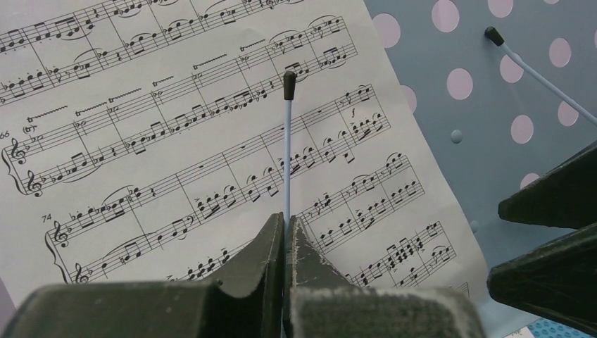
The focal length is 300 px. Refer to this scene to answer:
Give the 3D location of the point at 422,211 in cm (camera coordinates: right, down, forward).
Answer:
(7.2, 2.4, 18.2)

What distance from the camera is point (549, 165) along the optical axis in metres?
0.219

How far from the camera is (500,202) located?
8.01 inches

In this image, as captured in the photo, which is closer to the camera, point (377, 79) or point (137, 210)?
point (137, 210)

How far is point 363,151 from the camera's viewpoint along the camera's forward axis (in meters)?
0.176

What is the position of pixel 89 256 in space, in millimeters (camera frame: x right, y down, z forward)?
(-106, 42, 147)

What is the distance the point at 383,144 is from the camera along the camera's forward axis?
0.179 m

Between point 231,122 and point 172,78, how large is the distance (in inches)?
1.46

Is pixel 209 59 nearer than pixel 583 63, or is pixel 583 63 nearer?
pixel 209 59

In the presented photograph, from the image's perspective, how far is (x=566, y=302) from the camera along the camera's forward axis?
113 millimetres

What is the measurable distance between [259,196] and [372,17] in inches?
4.98

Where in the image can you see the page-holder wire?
(288, 148)

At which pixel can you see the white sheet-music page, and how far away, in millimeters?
[176, 141], 157 millimeters

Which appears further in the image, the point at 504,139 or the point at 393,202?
the point at 504,139

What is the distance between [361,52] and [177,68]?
0.103 metres

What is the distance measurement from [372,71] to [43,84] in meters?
0.171

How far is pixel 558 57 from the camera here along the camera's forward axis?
21.3cm

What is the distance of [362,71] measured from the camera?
0.583 feet

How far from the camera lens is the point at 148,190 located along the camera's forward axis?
6.04 inches
